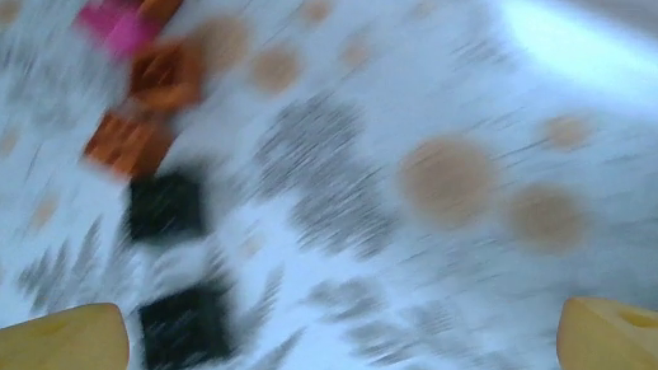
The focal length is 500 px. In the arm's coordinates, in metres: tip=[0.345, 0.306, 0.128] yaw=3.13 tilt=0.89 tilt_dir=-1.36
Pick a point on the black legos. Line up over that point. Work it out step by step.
Black legos: at (184, 328)
Going straight down, the gripper lands at: (417, 342)
Error right in the picture ≈ -0.091 m
Error up in the picture ≈ 0.007 m
Picture right, in the arm's axes = (cos(yaw), sin(yaw)) = (cos(3.13), sin(3.13)) = (-1.000, 0.012)
Picture up, in the arm's axes = (-sin(yaw), cos(yaw)) = (-0.012, -1.000)
Move = error right * picture right + error up * picture up = -0.091 * (-1.000, 0.012) + 0.007 * (-0.012, -1.000) = (0.091, -0.008) m
New position = tip + move = (0.345, 0.306) + (0.091, -0.008) = (0.436, 0.298) m
Distance to move = sqrt(0.091^2 + (-0.008)^2) = 0.091 m
Already lined up (within 0.02 m)? 0.091 >= 0.02, so no
